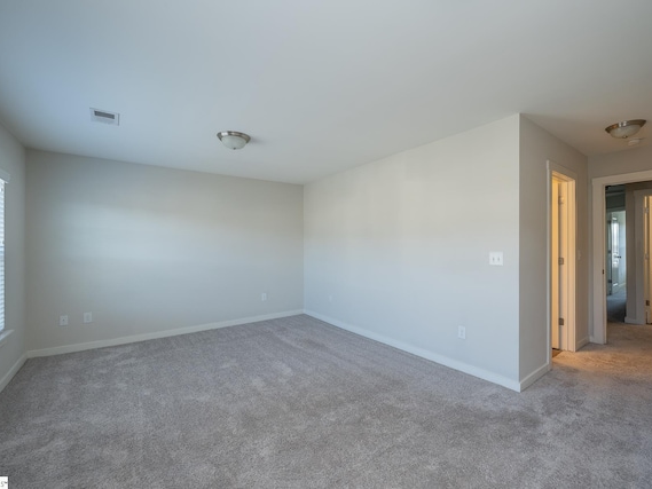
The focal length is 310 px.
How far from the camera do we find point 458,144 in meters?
3.20

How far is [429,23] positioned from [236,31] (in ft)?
3.35

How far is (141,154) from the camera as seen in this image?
13.1 feet

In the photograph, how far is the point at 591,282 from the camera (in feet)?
12.9

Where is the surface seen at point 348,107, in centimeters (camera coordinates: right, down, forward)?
(20, -115, 261)

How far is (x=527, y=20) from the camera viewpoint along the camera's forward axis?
1.56 metres

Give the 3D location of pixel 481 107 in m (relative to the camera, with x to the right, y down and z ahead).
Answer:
(1.30, -1.15, 2.57)

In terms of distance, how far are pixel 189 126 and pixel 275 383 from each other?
2.60 metres

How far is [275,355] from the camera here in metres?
3.73

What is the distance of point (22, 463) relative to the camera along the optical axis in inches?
76.3

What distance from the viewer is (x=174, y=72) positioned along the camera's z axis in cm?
213

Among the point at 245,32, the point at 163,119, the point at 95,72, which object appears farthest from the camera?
the point at 163,119

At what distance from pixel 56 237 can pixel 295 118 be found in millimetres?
3332

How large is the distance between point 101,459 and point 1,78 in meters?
2.59

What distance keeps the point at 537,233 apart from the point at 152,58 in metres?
3.41

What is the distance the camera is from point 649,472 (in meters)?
1.71

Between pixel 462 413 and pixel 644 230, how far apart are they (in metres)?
5.02

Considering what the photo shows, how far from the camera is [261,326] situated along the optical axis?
16.5 feet

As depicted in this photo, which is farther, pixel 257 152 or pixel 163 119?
pixel 257 152

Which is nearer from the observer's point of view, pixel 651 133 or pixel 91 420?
pixel 91 420

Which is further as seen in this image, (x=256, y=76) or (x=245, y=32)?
(x=256, y=76)

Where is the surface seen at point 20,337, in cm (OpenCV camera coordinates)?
(-331, 101, 352)

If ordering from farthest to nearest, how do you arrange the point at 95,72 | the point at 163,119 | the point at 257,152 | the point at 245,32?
the point at 257,152 > the point at 163,119 > the point at 95,72 > the point at 245,32
